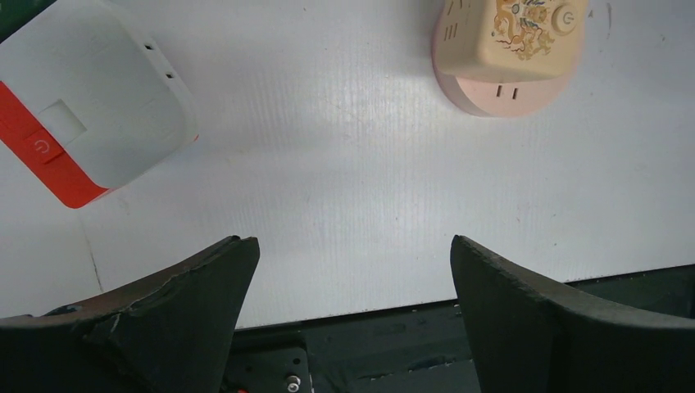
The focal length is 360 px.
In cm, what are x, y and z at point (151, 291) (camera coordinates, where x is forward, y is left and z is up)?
(8.8, 4.8, -2.2)

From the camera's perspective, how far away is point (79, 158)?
14.8cm

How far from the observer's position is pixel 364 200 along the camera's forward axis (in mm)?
285

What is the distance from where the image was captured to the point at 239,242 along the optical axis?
138 millimetres

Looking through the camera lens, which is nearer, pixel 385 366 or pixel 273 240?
pixel 273 240

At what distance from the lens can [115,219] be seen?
260 mm

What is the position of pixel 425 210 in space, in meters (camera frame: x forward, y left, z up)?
(0.296, -0.062, -0.009)

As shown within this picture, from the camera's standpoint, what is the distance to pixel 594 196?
318 mm

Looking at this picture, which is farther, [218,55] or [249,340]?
[249,340]

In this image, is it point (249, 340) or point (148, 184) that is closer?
point (148, 184)

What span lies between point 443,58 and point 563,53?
2.61 inches

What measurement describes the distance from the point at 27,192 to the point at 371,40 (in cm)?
26.0

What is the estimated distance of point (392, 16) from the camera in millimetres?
254

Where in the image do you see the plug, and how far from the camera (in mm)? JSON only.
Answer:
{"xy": [524, 34], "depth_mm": 182}

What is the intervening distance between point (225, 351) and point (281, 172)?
0.16m

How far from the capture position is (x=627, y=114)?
303 millimetres

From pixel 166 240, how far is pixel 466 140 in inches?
9.56

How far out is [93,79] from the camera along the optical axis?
0.14 metres
